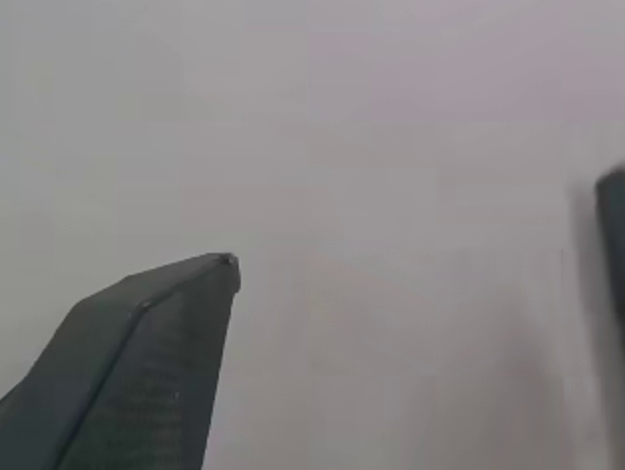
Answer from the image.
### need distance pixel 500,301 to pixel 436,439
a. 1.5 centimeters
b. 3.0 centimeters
b

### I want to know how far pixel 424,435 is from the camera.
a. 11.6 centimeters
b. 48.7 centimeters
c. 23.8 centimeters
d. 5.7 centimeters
a

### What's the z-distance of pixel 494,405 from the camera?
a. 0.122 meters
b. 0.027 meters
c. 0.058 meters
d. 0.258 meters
a

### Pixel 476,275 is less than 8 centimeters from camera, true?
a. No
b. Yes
a

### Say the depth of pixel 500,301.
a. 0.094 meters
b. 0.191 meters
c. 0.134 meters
c

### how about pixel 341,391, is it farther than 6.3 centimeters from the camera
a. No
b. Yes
b

